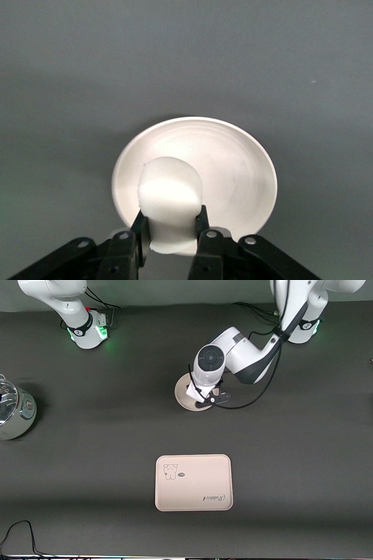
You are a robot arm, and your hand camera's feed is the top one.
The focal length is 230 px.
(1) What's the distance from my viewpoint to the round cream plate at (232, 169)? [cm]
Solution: It's 28.2 centimetres away.
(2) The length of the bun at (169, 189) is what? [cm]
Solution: Roughly 6.5 centimetres at its longest.
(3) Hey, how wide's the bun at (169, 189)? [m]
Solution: Approximately 0.039 metres.
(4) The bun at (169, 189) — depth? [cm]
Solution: Around 13.9 centimetres.
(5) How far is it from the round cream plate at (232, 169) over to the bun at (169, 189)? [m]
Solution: The distance is about 0.158 metres.
